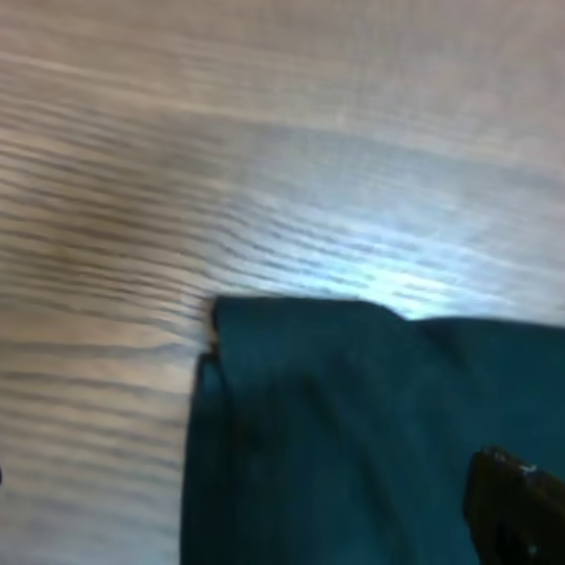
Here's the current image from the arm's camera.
lateral offset of the dark cloth @ [353, 399] from the gripper fingers? Answer: Roughly 43 millimeters right.
Estimate how much forward motion is left before the fingertips come level with the dark cloth @ [353, 399]. Answer: About 70 millimeters, forward only.
